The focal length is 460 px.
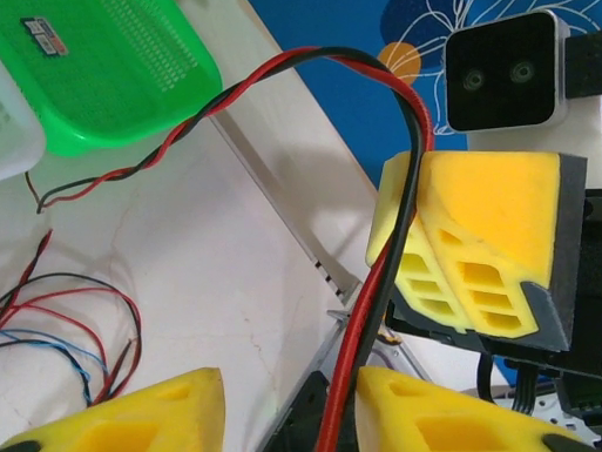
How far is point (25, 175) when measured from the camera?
46.3 centimetres

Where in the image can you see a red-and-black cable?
[377,280]

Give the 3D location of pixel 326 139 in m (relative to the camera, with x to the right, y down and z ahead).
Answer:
(0.040, -0.137, 0.728)

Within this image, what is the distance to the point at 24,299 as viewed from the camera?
41.7 centimetres

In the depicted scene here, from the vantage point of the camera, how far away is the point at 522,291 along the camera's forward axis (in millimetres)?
116

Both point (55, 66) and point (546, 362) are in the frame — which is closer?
point (546, 362)

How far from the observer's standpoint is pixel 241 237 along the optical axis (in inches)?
25.68

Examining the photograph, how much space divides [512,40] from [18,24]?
22.14 inches

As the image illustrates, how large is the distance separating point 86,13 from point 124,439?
0.672m

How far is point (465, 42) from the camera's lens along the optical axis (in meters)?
0.189

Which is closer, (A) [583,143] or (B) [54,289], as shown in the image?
(A) [583,143]

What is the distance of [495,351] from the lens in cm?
15.6

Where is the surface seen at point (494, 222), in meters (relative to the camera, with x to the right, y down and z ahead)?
(0.045, -0.001, 0.108)

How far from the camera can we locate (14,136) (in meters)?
0.377

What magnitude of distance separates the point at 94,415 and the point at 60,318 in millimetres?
418

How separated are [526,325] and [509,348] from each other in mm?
30

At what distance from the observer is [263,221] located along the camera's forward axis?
2.302 ft

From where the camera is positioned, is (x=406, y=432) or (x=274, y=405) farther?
(x=274, y=405)
